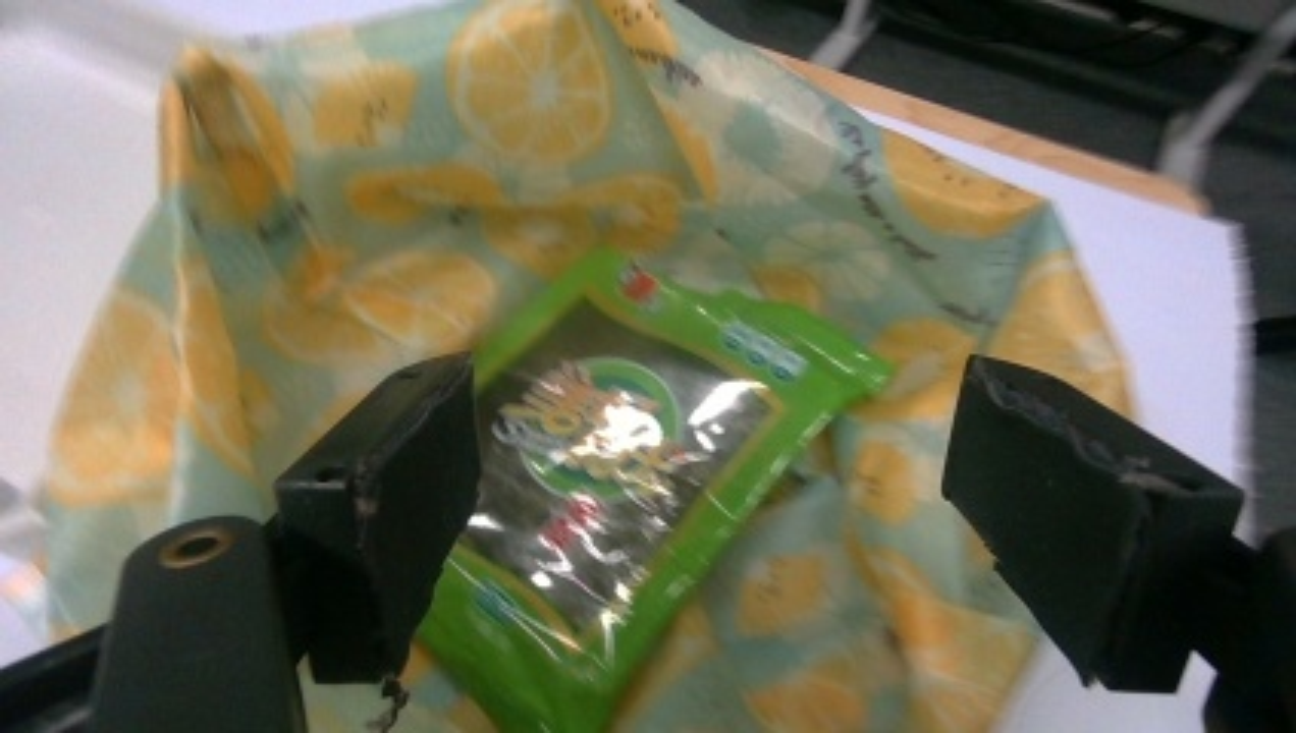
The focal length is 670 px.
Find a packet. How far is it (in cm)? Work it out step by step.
Pixel: (643, 459)
Endpoints: (444, 655), (738, 296)
Size in pixels = √((738 - 444)² + (655 - 296)²) = 464 px
True size ≈ 14.1 cm
Depth = focal length · true size / size in pixels = 670 · 14.1 / 464 = 20.4 cm
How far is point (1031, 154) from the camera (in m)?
0.367
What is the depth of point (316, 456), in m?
0.068
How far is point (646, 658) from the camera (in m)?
0.171
